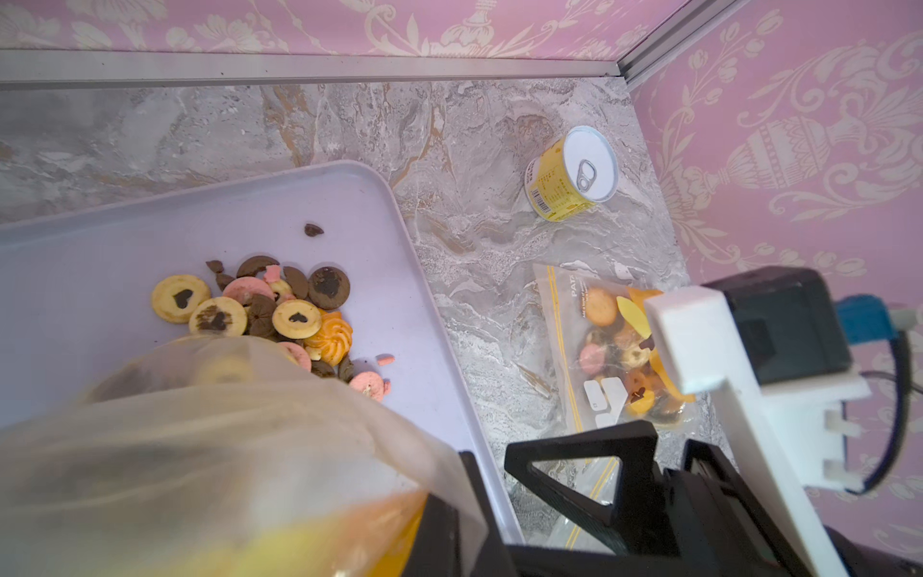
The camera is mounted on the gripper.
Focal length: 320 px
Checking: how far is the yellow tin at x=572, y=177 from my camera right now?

Its depth is about 31.0 cm.

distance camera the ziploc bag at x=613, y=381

34.1 cm, roughly.

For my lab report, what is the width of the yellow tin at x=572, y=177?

Probably around 9.4 cm.

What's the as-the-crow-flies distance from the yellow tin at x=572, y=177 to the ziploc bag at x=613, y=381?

Around 20.2 cm.

